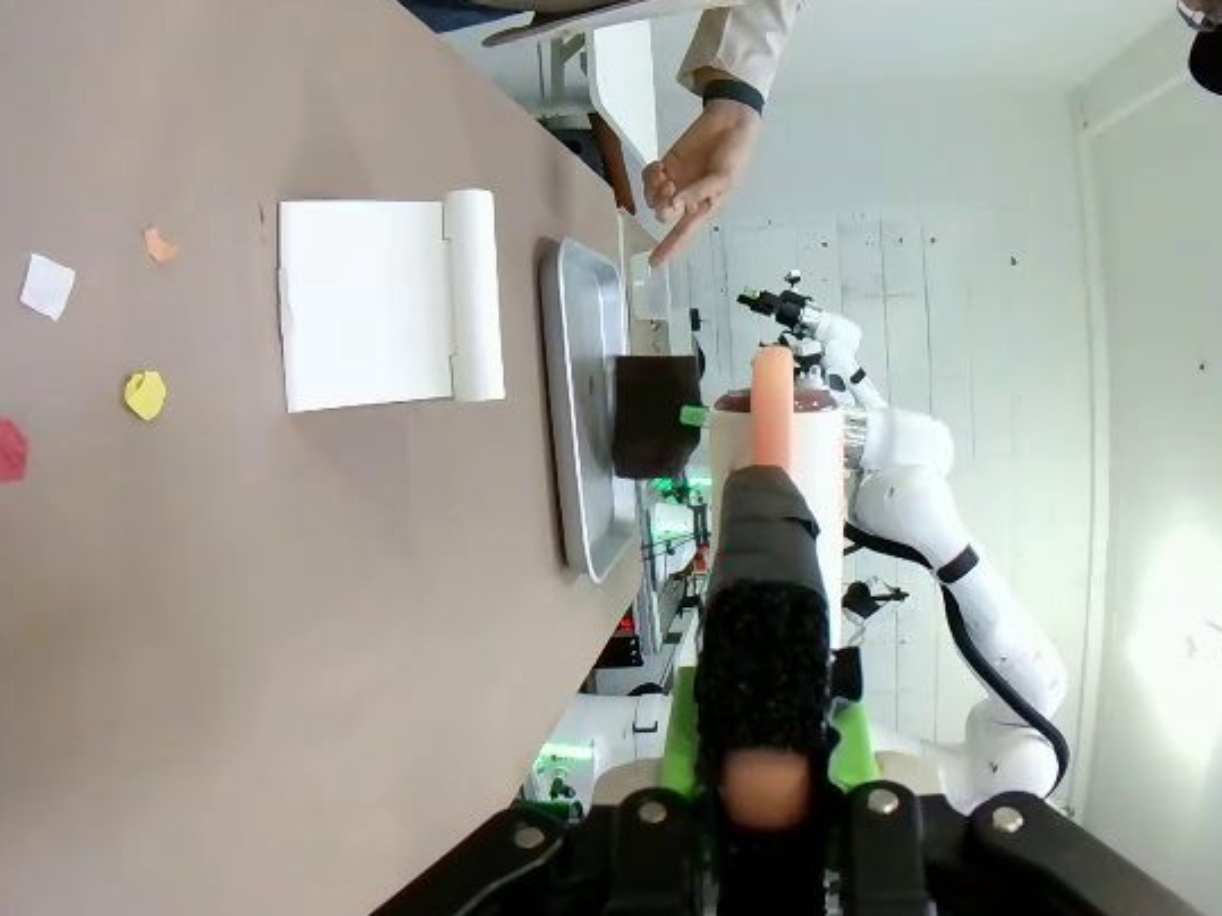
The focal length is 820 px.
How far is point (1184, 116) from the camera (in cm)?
253.9
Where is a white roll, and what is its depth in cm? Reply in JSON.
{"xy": [468, 209], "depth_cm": 39.0}
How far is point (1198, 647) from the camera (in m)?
2.73
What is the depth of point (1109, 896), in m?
0.07
